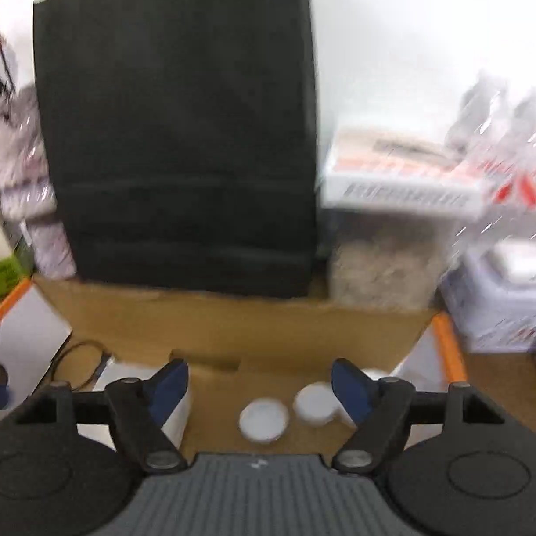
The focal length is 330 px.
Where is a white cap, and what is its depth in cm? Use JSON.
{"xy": [263, 419], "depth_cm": 20.1}
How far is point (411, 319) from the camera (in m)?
0.190
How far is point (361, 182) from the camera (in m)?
0.167
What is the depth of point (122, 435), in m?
0.063
